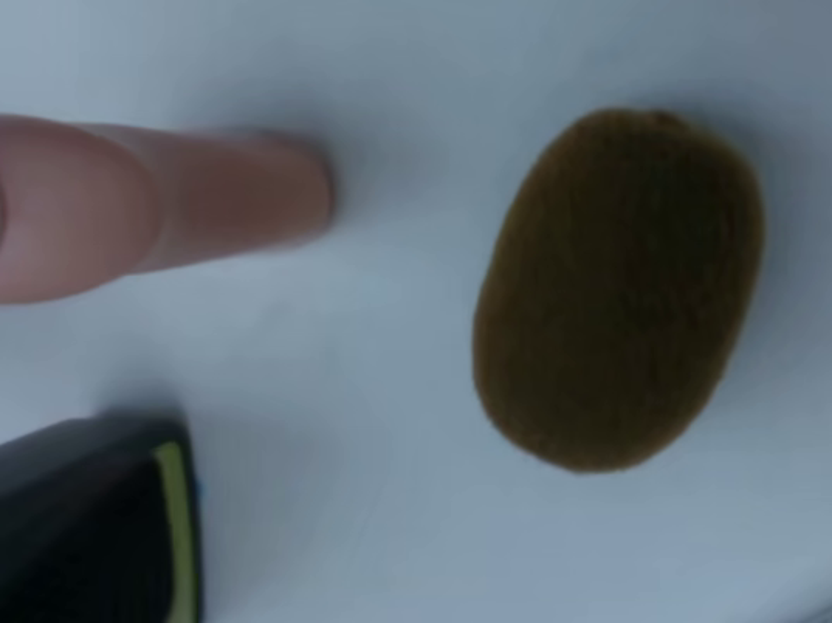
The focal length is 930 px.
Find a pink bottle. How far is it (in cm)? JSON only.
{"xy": [140, 205], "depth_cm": 15.0}
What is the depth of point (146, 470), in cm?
11.3
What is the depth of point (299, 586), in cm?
24.8
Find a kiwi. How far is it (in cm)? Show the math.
Location: (620, 290)
Endpoints: (494, 245), (737, 336)
Apparent size = √((737 - 494)² + (336 - 245)²) = 259 px
Physical size ≈ 5.3 cm
Distance = focal length · physical size / apparent size = 930 · 5.3 / 259 = 19.0 cm
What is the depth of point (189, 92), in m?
0.237
